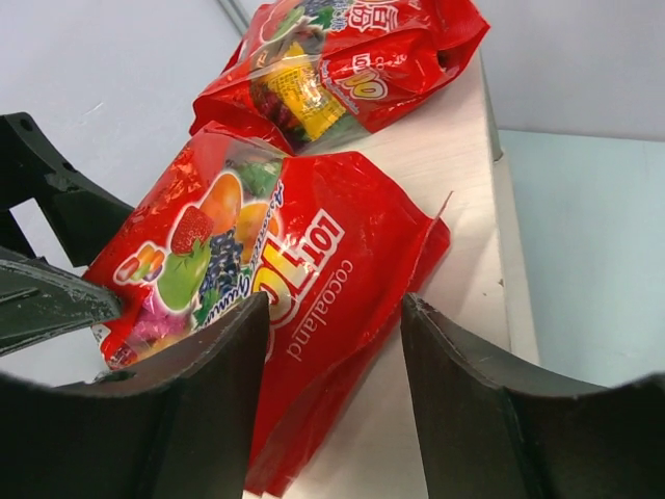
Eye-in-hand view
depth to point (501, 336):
0.16 m
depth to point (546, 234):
0.55 m
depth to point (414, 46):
0.21 m
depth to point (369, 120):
0.26 m
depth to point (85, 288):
0.19 m
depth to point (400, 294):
0.16 m
